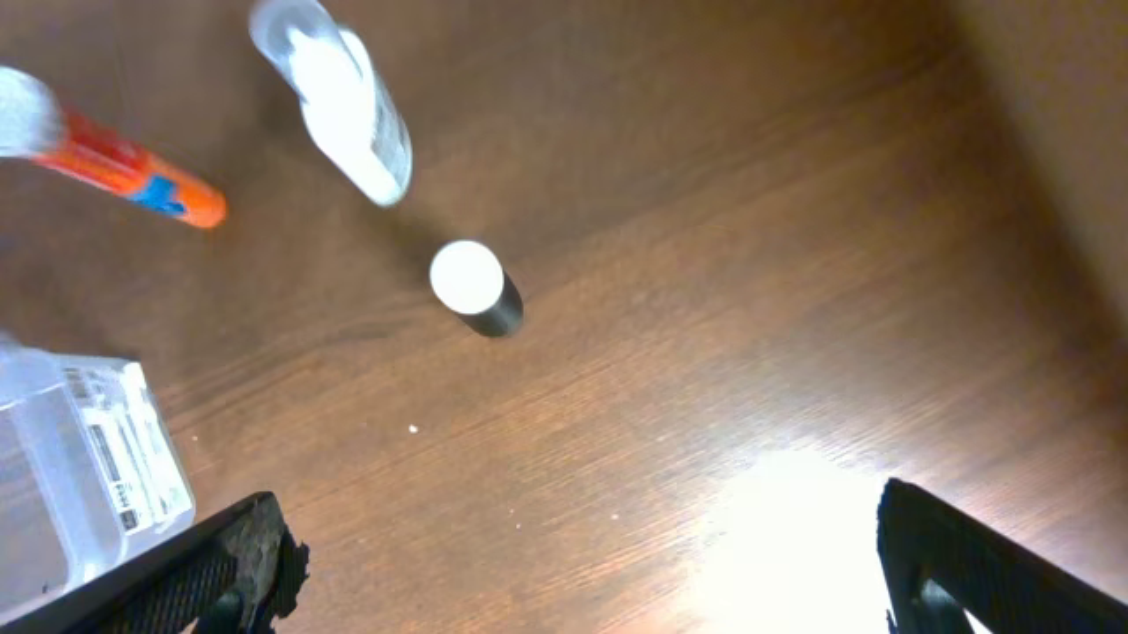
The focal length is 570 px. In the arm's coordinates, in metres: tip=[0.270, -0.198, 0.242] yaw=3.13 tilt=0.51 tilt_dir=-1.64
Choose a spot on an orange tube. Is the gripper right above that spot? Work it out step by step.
Orange tube: at (96, 157)
Going straight down, the gripper lands at: (545, 406)
Gap right in the image ≈ -0.201 m
Gap up in the image ≈ 0.115 m
Image right, in the arm's axes = (cos(yaw), sin(yaw)) = (cos(3.13), sin(3.13)) = (-1.000, 0.012)
Image up, in the arm's axes = (-sin(yaw), cos(yaw)) = (-0.012, -1.000)
Move = gap right × image right + gap up × image up = -0.201 × (-1.000, 0.012) + 0.115 × (-0.012, -1.000) = (0.200, -0.117) m
Goal = tip + move = (0.270, -0.198) + (0.200, -0.117) = (0.470, -0.315) m
Distance to move = √(0.200² + (-0.117)²) = 0.232 m
Lined up (within 0.02 m)? 0.232 ≥ 0.02, so no
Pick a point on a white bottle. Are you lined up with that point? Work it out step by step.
White bottle: at (314, 51)
Going straight down, the gripper lands at: (545, 406)
Gap right in the image ≈ -0.098 m
Gap up in the image ≈ 0.153 m
Image right, in the arm's axes = (cos(yaw), sin(yaw)) = (cos(3.13), sin(3.13)) = (-1.000, 0.012)
Image up, in the arm's axes = (-sin(yaw), cos(yaw)) = (-0.012, -1.000)
Move = gap right × image right + gap up × image up = -0.098 × (-1.000, 0.012) + 0.153 × (-0.012, -1.000) = (0.096, -0.154) m
Goal = tip + move = (0.270, -0.198) + (0.096, -0.154) = (0.366, -0.352) m
Distance to move = √(0.096² + (-0.154)²) = 0.181 m
Lined up (within 0.02 m)? 0.181 ≥ 0.02, so no
